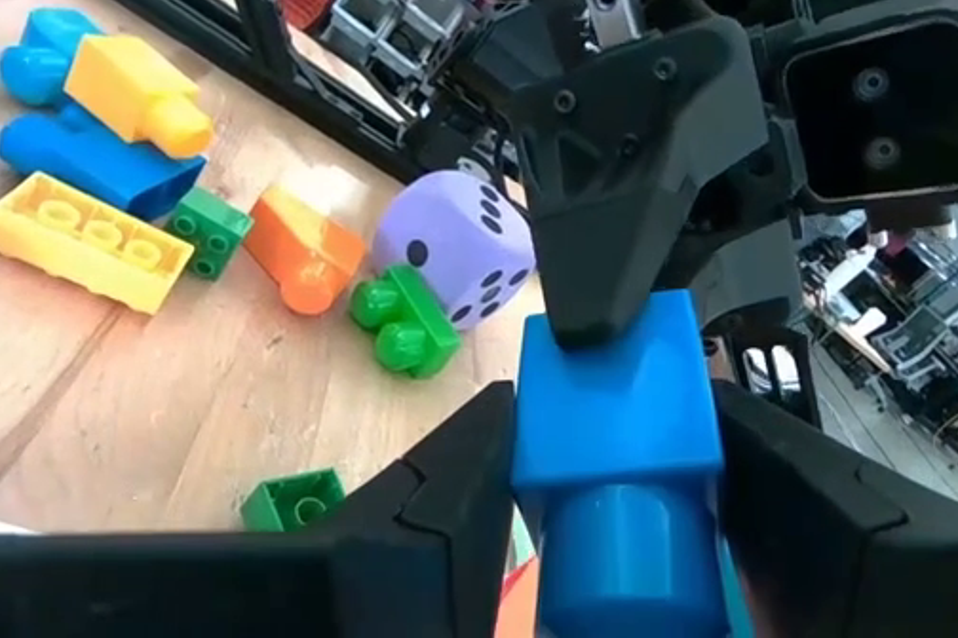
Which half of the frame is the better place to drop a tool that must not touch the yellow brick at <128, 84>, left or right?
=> right
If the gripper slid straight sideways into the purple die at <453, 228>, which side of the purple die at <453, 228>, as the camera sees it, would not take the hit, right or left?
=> left
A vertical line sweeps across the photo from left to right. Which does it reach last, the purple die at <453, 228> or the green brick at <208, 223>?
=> the purple die
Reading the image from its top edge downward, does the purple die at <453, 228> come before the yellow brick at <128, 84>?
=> no
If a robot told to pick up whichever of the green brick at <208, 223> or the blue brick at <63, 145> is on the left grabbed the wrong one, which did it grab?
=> the green brick
